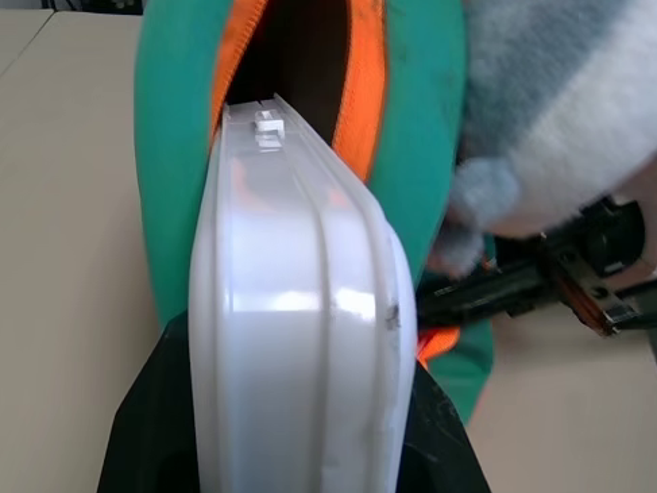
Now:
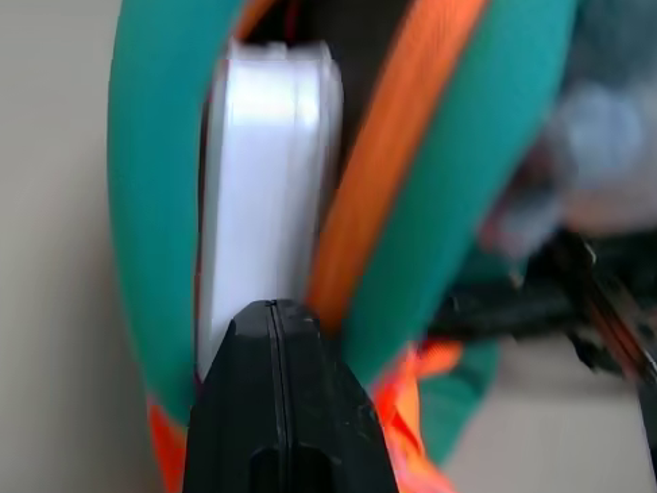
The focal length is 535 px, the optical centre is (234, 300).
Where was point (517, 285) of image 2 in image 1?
[489, 267]
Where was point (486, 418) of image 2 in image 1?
[510, 386]
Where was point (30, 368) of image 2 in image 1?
[96, 415]
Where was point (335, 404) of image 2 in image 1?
on the gripper
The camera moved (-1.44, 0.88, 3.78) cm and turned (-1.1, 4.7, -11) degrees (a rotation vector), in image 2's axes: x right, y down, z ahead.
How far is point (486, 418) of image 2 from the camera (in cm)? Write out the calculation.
In image 1: (510, 386)
Lens distortion: small
With the camera's turn undone = (510, 386) rotated by (1.1, -4.7, 11) degrees = (437, 418)
Disparity in x = 437 − 486 = -49 px
Pixels from centre = 437 − 234 = 203 px
Depth = (focal length × move right − pixels from centre × move ahead) / disparity = (535 × (-1.44) − 203 × 3.78) / (-49) = (-770.4 − 767.34) / (-49) = -1537.74 / (-49) = 31.4 cm
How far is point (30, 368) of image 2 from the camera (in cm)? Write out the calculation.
In image 1: (96, 415)
Lens distortion: small
With the camera's turn undone = (96, 415) rotated by (1.1, -4.7, 11) degrees = (30, 374)
Disparity in y = 374 − 368 = 6 px, too small to triangulate
Depth ≈ 27.8 cm
